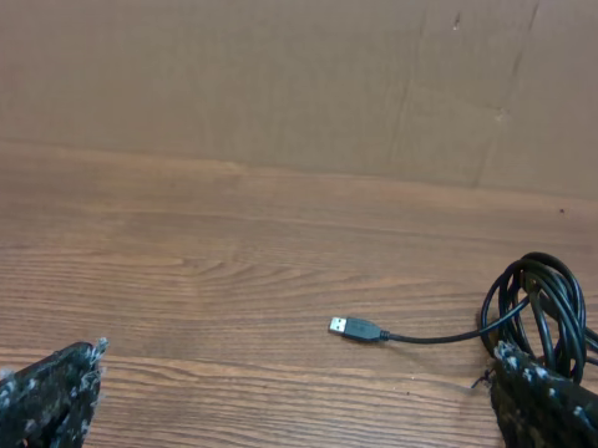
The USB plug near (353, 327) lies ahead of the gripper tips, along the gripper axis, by 18.9 centimetres.
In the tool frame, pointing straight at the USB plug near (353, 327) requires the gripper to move down.
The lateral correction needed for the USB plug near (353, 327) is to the right.
